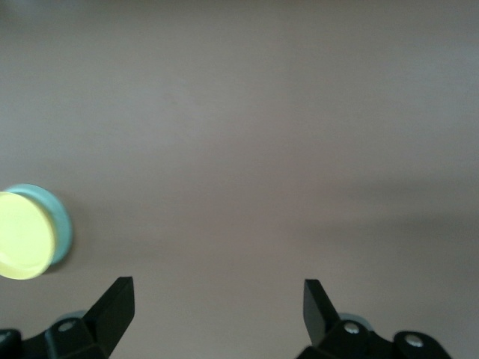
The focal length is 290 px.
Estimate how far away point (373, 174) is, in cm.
50.2
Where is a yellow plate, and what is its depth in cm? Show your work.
Position in the image: (27, 235)
Edges: (27, 199), (27, 278)
Size in pixels = 278 - 199 = 79 px
Real size ≈ 16.3 cm
Distance = focal length · real size / size in pixels = 290 · 16.3 / 79 = 59.8 cm
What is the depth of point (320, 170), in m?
0.512
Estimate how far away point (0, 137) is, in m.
0.594
